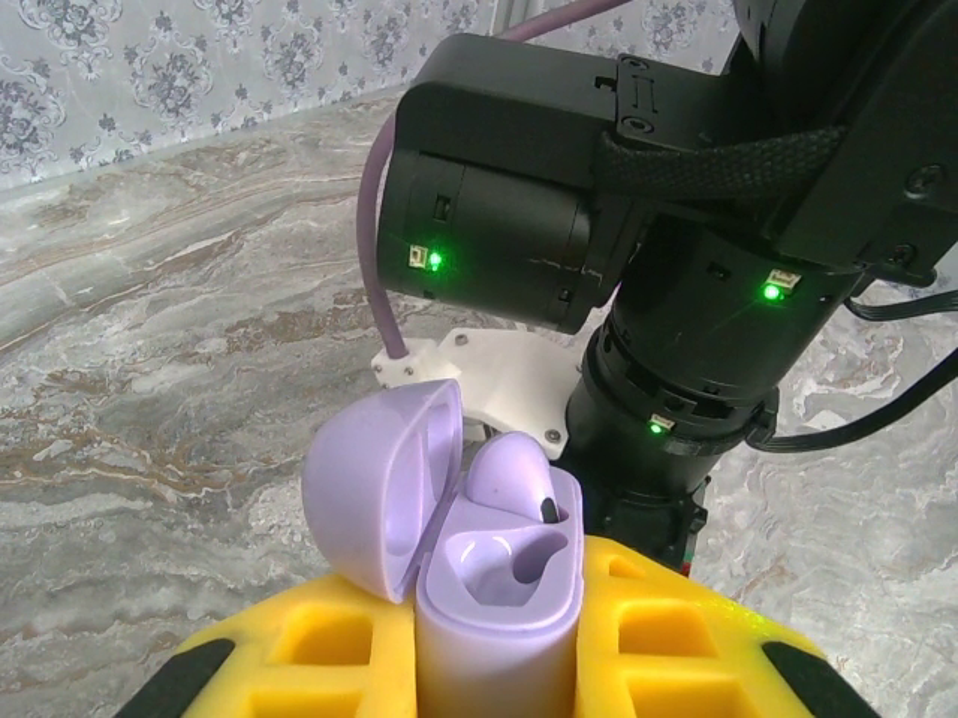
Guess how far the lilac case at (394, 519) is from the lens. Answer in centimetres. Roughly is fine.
7
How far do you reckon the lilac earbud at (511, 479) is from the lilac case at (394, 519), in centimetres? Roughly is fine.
2
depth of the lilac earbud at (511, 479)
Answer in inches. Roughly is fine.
3
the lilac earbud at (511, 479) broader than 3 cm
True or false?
false
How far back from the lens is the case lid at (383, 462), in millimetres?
68
